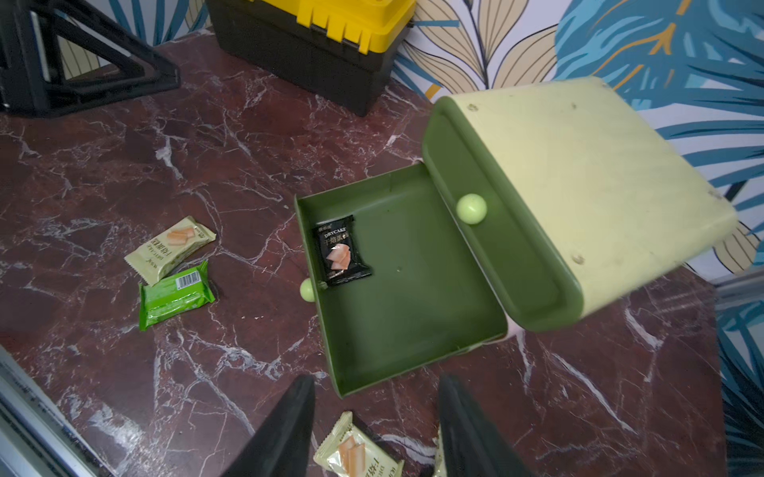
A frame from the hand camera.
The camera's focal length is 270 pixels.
Estimate the distance from the camera to the bottom drawer located at (410,315). Report lengths in mm. Return JSON.
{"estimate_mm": 299}
the pale yellow packet located at (165,251), width
Report lengths in mm. Return JSON.
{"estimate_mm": 45}
How far is it from the bright green packet located at (181,292) over to the black packet located at (332,232)? Report lengths in mm. Return JSON.
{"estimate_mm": 190}
